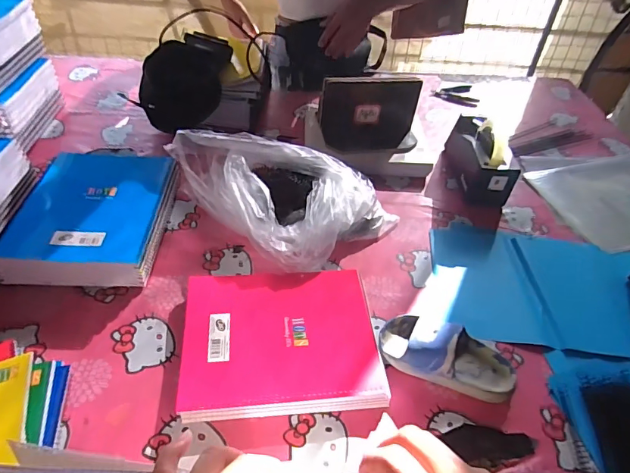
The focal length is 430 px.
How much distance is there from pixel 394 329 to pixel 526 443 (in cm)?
20.7

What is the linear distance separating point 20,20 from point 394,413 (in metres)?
0.924

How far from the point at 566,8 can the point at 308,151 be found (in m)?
1.593

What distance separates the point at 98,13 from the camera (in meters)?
2.056

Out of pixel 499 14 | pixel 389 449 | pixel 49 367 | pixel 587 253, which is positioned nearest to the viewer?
pixel 389 449

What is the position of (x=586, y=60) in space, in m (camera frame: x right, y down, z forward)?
(1.175, -0.762, 1.866)

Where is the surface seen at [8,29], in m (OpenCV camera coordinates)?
(-0.535, -0.361, 0.754)

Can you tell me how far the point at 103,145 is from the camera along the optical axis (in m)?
0.896

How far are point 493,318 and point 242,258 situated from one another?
1.311 feet

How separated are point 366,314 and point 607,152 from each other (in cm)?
79.5

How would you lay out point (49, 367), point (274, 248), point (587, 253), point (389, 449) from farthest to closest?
point (587, 253) > point (274, 248) > point (49, 367) > point (389, 449)

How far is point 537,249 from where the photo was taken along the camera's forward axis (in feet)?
2.437

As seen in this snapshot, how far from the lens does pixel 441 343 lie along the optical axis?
0.551 metres

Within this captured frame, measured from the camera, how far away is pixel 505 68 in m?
1.853

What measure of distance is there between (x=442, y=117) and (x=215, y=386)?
845mm

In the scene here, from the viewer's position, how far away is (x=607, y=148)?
1.011 meters

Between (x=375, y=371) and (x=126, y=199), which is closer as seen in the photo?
(x=375, y=371)

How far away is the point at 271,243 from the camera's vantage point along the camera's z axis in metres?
0.657

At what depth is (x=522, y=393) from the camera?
0.565 meters

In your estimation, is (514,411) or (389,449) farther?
(514,411)

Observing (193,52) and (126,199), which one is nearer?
(126,199)

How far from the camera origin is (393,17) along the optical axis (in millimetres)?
1618

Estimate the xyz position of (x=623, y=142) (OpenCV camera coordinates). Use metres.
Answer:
(0.730, -0.221, 1.019)
